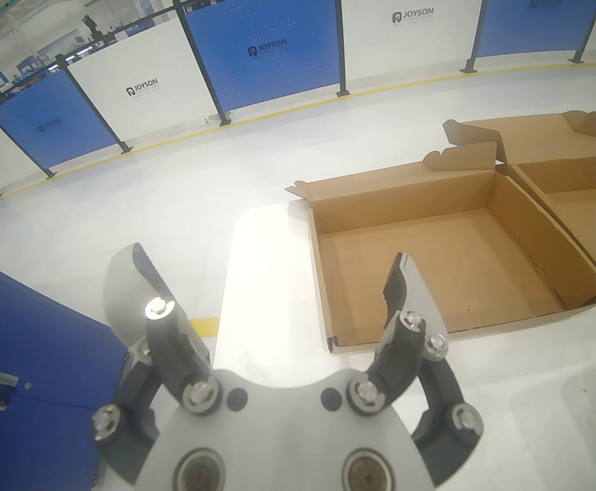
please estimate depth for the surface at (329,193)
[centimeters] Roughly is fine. 40 cm
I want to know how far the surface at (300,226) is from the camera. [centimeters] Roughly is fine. 45 cm
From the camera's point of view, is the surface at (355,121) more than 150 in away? no
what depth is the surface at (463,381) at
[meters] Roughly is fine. 0.24 m
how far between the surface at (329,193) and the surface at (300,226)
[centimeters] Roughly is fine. 9 cm
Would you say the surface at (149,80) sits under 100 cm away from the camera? no
